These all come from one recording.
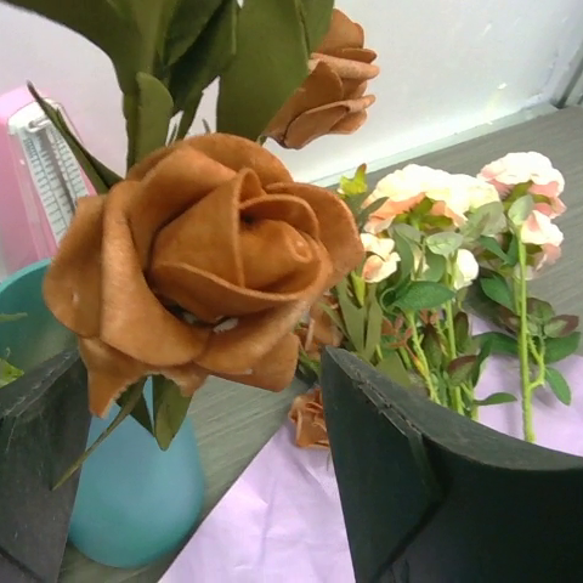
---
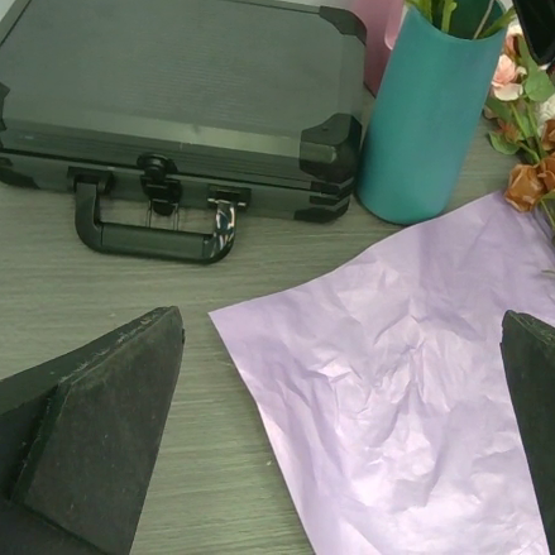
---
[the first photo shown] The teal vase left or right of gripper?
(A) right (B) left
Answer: (B)
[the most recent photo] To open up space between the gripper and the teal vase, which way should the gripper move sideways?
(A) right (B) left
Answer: (B)
